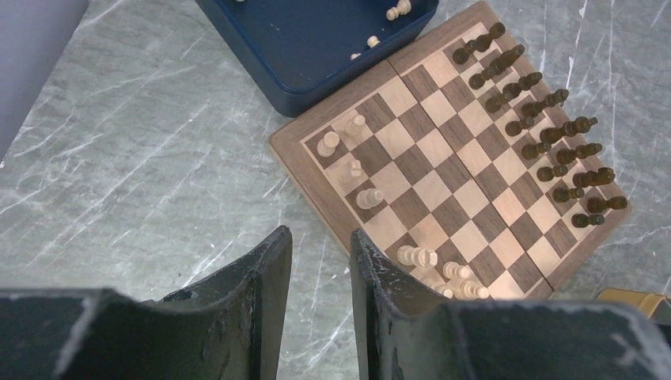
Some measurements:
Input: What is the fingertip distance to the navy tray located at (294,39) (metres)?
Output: Around 0.265 metres.
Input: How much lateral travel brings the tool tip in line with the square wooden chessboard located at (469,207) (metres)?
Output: Right: 0.138 metres.
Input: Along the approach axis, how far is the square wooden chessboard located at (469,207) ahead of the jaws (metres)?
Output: Around 0.120 metres.
